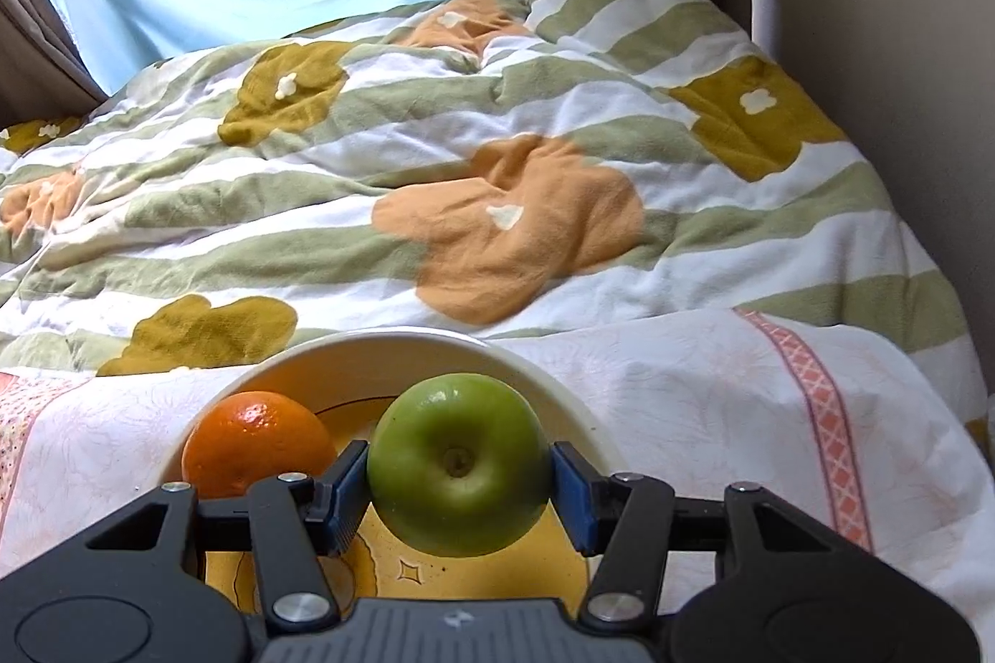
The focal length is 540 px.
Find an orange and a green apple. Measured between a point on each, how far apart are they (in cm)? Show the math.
Orange: at (259, 433), depth ~ 17.8 cm
Green apple: at (458, 466), depth ~ 12.2 cm
Gap across the image ~ 7.0 cm
Depth gap = 17.8 - 12.2 = 5.6 cm
Distance = sqrt(gap across the image**2 + depth gap**2) = sqrt(7.0**2 + 5.6**2) = 9.0 cm
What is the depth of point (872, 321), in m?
0.362
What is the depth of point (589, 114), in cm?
59.2
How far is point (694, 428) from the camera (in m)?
0.204
